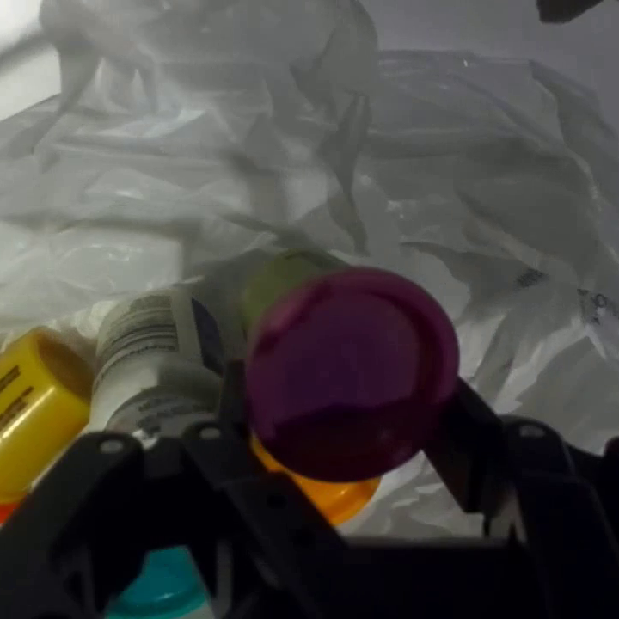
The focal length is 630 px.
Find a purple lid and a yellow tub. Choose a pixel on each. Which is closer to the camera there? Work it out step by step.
Purple lid: pixel (352, 375), depth ≈ 15.1 cm
Yellow tub: pixel (9, 422), depth ≈ 21.1 cm
Comparison: 15.1 < 21.1
Answer: purple lid
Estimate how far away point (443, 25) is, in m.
0.211
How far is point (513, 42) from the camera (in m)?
0.216
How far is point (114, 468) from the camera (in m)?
0.111
